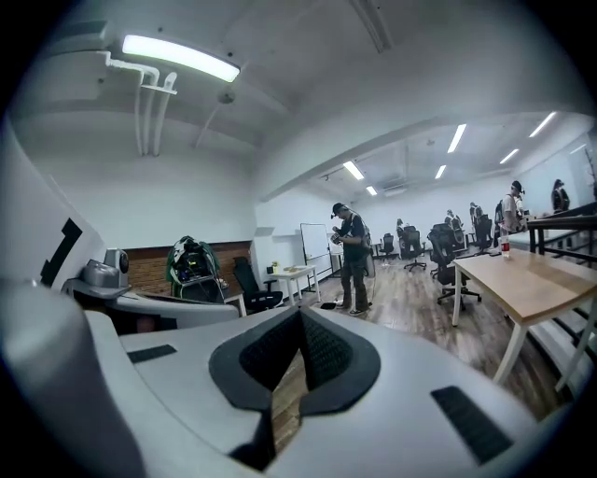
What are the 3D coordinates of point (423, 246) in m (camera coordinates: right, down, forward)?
(3.837, 0.314, 3.578)

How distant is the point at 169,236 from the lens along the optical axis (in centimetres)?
163.2

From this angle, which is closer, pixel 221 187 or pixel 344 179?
pixel 221 187

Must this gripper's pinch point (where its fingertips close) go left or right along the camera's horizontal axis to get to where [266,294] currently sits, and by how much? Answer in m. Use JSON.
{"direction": "left", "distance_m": 0.571}

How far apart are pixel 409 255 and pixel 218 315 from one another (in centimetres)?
459.4

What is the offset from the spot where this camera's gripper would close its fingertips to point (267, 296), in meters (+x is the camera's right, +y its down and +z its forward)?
(-0.536, 0.938, 2.110)

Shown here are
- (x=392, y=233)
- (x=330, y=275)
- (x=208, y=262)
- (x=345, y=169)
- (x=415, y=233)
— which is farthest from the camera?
(x=392, y=233)

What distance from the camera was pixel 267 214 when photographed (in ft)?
9.35

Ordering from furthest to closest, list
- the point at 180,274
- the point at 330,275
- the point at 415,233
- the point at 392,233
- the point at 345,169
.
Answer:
the point at 392,233 → the point at 330,275 → the point at 345,169 → the point at 415,233 → the point at 180,274

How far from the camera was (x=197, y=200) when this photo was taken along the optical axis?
199.7 cm

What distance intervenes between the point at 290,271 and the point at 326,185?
11.839 ft

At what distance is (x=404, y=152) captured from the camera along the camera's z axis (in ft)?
10.75

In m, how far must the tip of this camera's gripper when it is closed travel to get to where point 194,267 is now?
1.38

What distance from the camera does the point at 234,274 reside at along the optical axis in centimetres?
203.3

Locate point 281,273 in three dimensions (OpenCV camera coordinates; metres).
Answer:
(-0.344, 0.668, 2.543)

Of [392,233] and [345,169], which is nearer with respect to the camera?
[345,169]

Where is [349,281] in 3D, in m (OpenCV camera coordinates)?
(0.795, 0.718, 2.148)

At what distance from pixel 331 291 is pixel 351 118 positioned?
339.0 centimetres

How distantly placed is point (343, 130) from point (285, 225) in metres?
2.36

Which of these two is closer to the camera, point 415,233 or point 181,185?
point 181,185

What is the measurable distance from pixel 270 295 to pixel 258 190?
192.3cm

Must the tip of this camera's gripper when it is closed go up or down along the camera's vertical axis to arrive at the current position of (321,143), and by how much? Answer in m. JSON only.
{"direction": "up", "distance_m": 1.251}

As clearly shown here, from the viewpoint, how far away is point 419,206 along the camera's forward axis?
4719mm

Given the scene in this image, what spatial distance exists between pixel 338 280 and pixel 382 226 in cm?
359.4

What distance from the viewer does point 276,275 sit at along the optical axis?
2.46 m

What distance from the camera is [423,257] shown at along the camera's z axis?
14.079 ft

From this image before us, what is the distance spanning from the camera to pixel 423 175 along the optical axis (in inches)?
174.20
